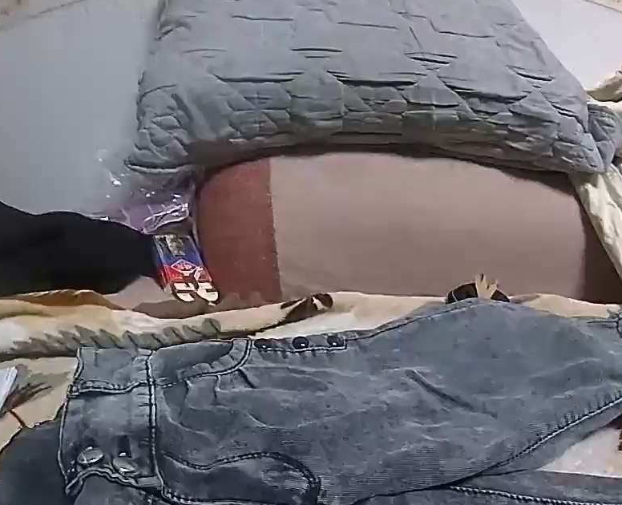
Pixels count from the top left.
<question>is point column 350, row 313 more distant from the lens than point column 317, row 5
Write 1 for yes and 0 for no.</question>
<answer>0</answer>
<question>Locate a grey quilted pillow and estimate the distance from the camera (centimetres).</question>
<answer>column 357, row 64, 57.7cm</answer>
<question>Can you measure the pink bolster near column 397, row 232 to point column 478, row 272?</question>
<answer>11.2cm</answer>
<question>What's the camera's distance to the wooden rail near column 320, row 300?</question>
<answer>not in view</answer>
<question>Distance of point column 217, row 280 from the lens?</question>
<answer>61.5cm</answer>
